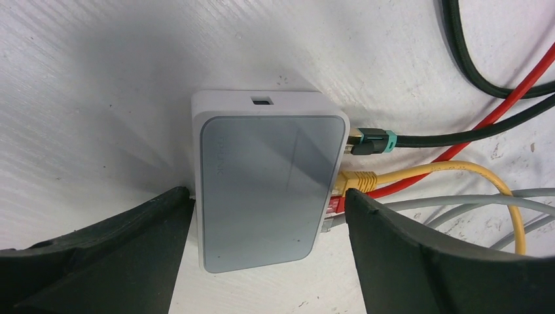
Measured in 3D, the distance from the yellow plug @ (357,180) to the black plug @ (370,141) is 2.4 cm.
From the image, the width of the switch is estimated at 6.6 cm.
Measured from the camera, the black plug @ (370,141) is 15.3 cm away.
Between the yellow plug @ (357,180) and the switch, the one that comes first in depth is the switch.
